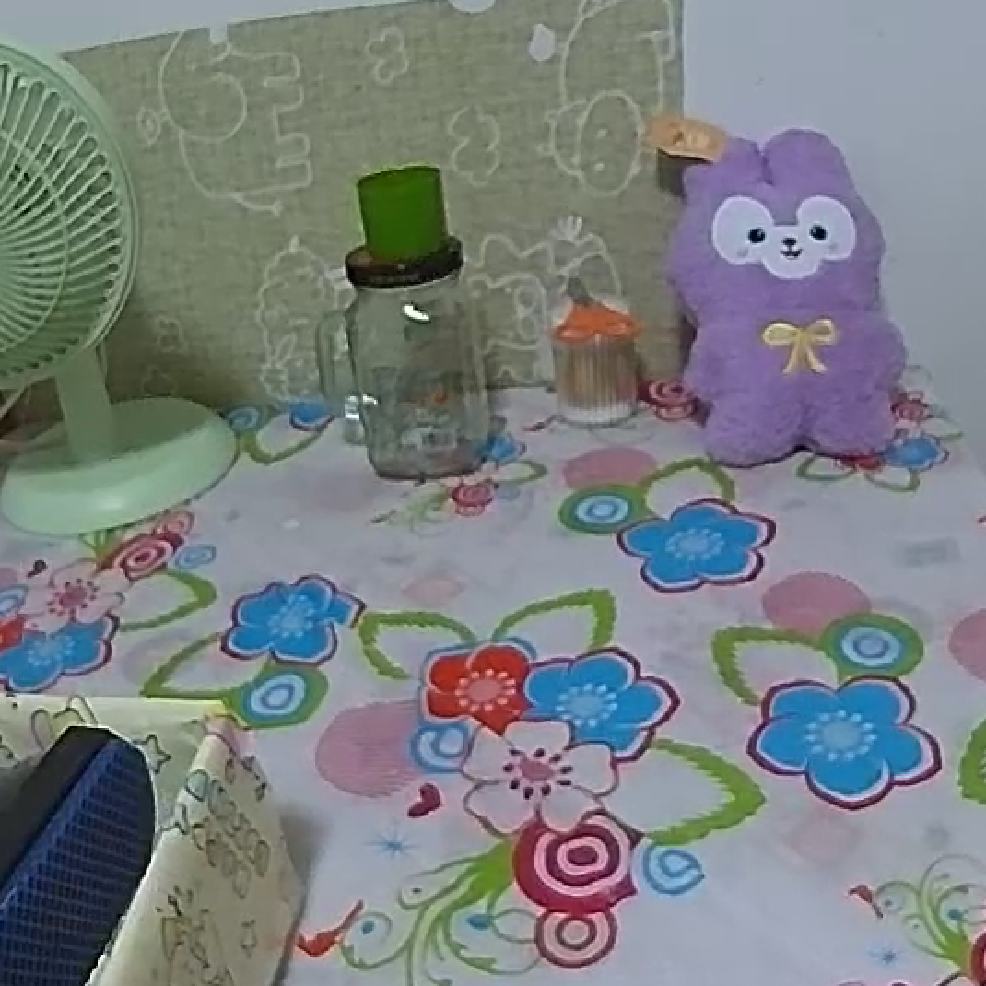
Would the purple plush bunny be on the right or left hand side of a person looking over the camera's shoulder? Right.
Sharing only one half of the picture, right or left, which half would mostly show the purple plush bunny? Right.
